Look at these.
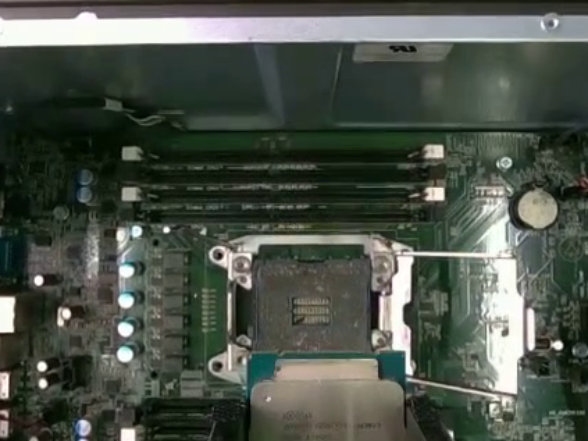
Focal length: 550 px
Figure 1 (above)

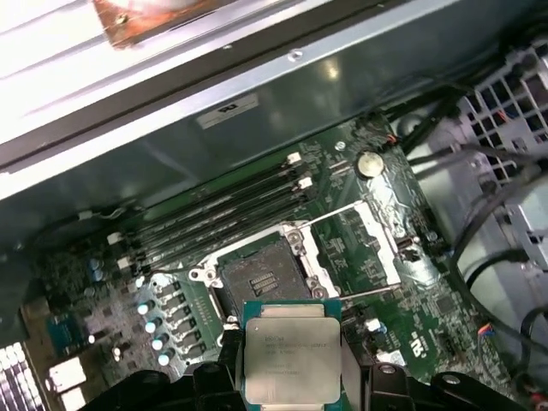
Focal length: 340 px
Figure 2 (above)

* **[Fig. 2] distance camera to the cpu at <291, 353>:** 15.0cm
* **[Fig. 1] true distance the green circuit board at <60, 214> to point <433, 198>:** 18.8cm
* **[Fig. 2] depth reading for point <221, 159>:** 23.3cm
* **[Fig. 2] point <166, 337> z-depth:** 26.1cm
